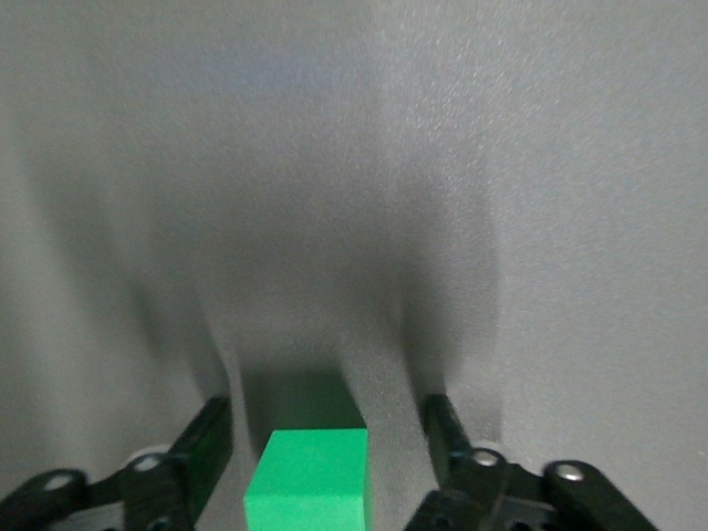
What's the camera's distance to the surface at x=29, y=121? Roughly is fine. Approximately 13 cm.
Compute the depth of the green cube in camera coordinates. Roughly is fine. Maybe 13 cm.
